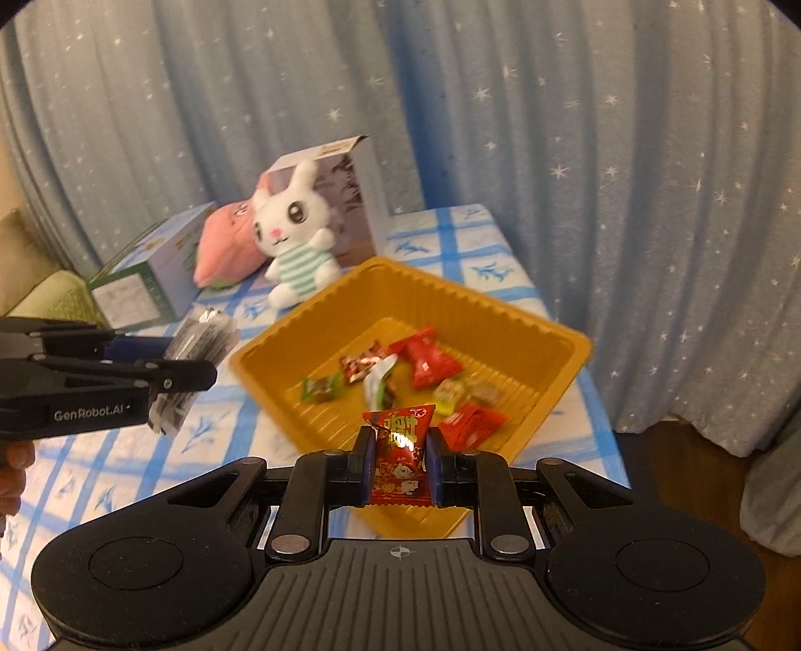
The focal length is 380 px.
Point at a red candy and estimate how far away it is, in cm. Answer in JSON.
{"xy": [435, 364], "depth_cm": 35.1}
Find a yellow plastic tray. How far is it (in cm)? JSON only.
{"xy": [385, 301], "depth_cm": 44.4}
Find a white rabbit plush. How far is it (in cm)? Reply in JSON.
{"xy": [290, 220], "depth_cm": 45.5}
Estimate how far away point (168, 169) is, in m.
0.75
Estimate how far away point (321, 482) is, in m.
0.08
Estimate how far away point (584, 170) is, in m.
0.56
